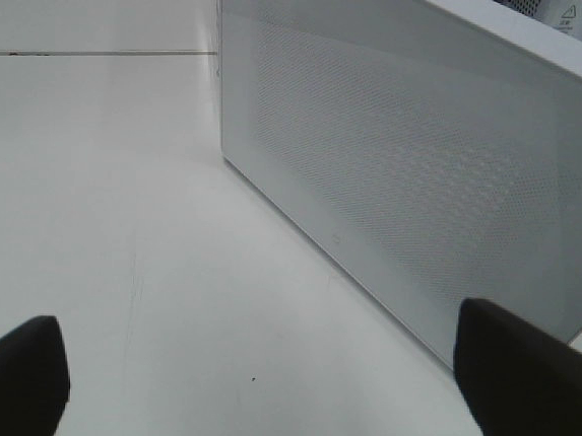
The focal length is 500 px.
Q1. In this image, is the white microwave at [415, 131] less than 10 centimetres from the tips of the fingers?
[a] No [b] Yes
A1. [a] No

